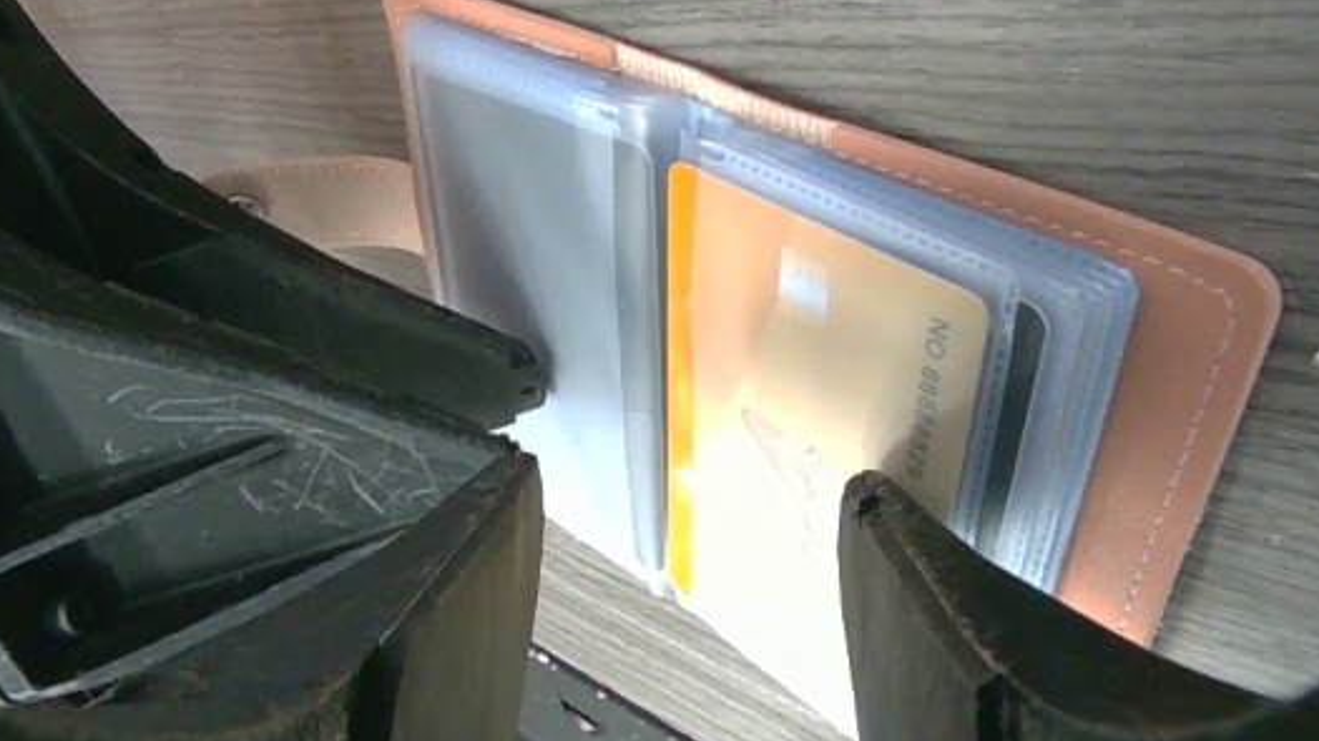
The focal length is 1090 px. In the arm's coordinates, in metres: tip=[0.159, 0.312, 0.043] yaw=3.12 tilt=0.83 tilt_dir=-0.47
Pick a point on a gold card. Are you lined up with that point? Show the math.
Gold card: pixel (827, 342)
Going straight down, the gripper lands at: (793, 427)
Offset right in the image ≈ 0.005 m
Offset up in the image ≈ 0.016 m
Image right, in the arm's axes = (cos(yaw), sin(yaw)) = (cos(3.12), sin(3.12)) = (-1.000, 0.022)
Image up, in the arm's axes = (-sin(yaw), cos(yaw)) = (-0.022, -1.000)
Move = offset right × image right + offset up × image up = 0.005 × (-1.000, 0.022) + 0.016 × (-0.022, -1.000) = (-0.005, -0.016) m
Target = tip + move = (0.159, 0.312) + (-0.005, -0.016) = (0.154, 0.296) m
Distance to move = √((-0.005)² + (-0.016)²) = 0.017 m
Lined up (within 0.02 m)? 0.017 < 0.02, so yes
